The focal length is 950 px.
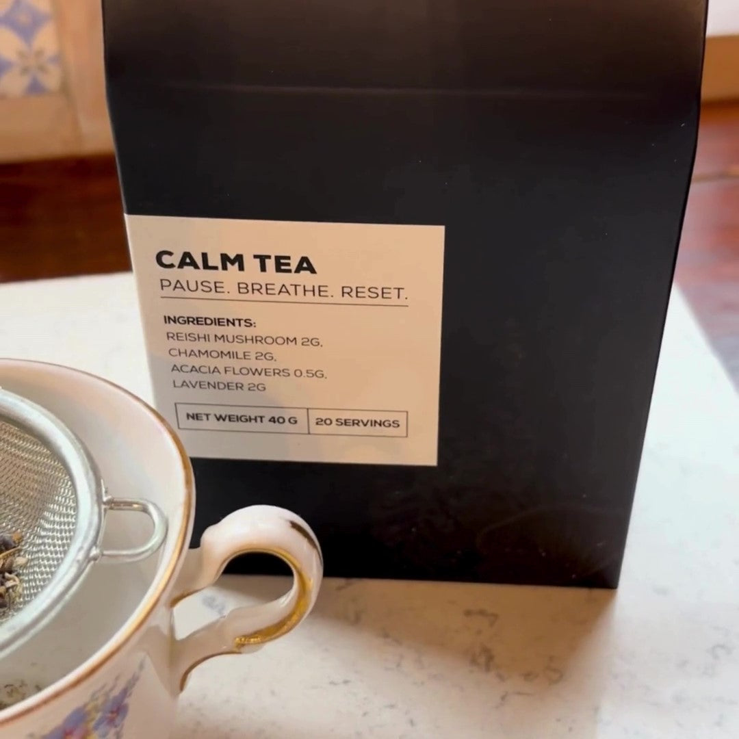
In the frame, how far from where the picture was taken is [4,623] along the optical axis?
0.26 meters

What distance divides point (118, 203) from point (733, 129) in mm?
463

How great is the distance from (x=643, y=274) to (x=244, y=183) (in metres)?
0.13

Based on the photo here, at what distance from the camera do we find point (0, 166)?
2.30ft

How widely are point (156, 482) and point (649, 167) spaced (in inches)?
7.4

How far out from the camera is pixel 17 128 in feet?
2.31

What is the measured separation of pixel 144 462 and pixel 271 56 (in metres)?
0.14

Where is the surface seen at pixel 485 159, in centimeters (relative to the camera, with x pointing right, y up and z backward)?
(3, 6, -28)

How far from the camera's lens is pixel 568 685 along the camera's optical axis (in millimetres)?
359

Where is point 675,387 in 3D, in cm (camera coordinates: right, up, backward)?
(16, -1, -50)

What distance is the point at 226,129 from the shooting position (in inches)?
11.2

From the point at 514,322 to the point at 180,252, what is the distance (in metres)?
0.11

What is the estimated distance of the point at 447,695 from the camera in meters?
0.36

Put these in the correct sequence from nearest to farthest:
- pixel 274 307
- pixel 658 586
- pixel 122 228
pixel 274 307 → pixel 658 586 → pixel 122 228

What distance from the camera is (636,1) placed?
0.26m

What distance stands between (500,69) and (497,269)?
6 cm

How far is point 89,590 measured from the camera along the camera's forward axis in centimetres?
35

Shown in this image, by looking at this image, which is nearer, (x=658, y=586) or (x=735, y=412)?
(x=658, y=586)

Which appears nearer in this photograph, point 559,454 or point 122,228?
point 559,454

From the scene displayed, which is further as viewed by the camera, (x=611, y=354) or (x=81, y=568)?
(x=611, y=354)

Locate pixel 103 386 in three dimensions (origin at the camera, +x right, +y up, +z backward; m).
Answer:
(-0.09, -0.01, -0.33)

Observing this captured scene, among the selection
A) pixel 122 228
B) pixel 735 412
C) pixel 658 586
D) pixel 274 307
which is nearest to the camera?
pixel 274 307

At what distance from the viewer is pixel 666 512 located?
431 mm
